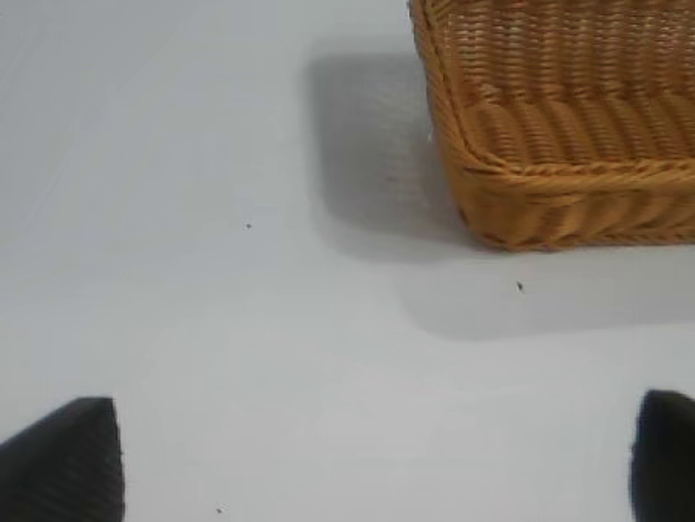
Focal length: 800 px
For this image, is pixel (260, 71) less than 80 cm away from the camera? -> Yep
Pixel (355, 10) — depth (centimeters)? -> ~63.6 cm
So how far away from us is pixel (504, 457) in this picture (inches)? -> ~15.2 in
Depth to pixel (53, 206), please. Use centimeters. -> ~48.4 cm
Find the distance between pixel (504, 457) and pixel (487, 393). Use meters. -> ~0.037 m
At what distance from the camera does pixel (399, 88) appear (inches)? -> ~22.5 in
